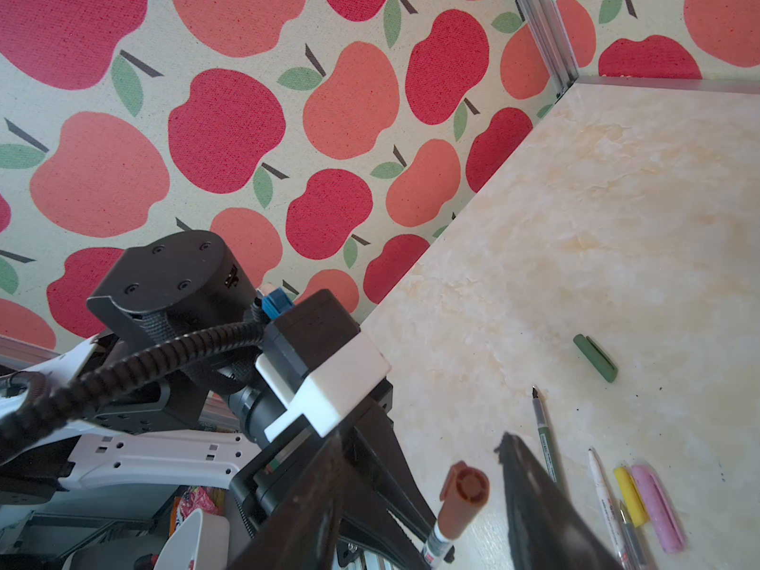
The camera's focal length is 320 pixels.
What's the z-distance of the brown cap at pixel (465, 489) from the camera?
Answer:
103 millimeters
What's the z-distance of the dark green pen at pixel (538, 404) from the camera?
Answer:
372 millimeters
What's the z-distance of the yellow cap at pixel (627, 485) from the camera?
Answer:
288 millimeters
left/right + up/down from the tool axis to the yellow cap at pixel (627, 485)
Answer:
right by 188 millimeters, down by 205 millimeters
If the jaws kept going straight ahead, would they pass within 47 millimeters of the brown cap at pixel (465, 489)? Yes or no?
Answer:
yes
Looking at the gripper, is the dark green pen at pixel (538, 404) off to its left or its right?
Answer:
right
